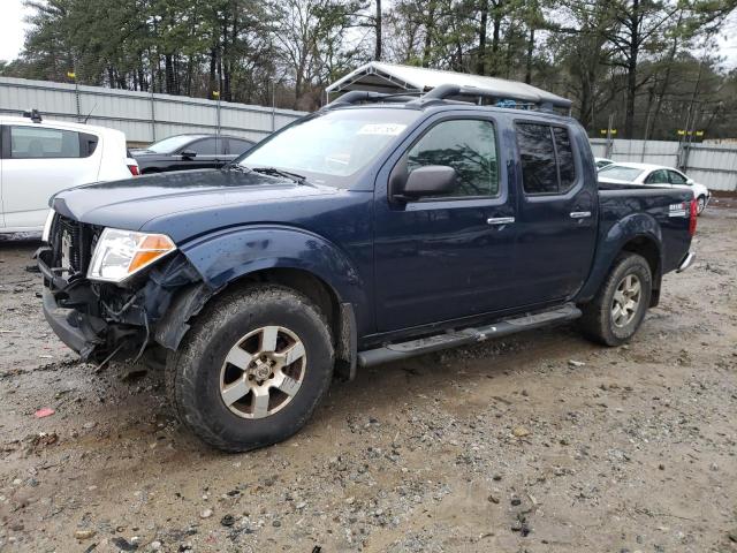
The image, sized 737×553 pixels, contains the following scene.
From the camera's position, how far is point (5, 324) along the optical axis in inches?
194

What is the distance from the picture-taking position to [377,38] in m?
31.7

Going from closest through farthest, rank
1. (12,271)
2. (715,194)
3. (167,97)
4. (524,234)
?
(524,234) < (12,271) < (167,97) < (715,194)

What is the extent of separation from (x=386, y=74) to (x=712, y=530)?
17882 mm

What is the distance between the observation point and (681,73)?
105 feet

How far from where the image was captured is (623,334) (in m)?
5.17

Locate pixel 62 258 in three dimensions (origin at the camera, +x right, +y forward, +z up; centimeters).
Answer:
(-172, 327, 10)

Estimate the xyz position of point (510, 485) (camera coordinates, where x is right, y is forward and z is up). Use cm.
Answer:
(72, 294, -106)

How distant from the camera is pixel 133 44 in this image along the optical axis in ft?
116

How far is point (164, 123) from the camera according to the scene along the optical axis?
19.9 m

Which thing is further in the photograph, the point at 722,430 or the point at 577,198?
the point at 577,198

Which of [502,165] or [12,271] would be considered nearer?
[502,165]

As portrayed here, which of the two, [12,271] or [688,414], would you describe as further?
[12,271]

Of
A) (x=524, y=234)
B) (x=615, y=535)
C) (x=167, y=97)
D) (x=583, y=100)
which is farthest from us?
(x=583, y=100)

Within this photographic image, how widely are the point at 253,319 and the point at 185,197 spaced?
71cm

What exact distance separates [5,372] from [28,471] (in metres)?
1.41

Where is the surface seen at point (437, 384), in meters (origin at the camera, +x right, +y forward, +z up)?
(0.49, 4.14, -0.77)

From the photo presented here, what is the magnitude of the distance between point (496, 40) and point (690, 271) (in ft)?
78.4

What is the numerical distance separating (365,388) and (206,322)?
4.91 ft

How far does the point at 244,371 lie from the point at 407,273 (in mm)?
1130

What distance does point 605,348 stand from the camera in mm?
5148

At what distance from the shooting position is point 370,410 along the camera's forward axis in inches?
144

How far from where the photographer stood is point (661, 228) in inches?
204
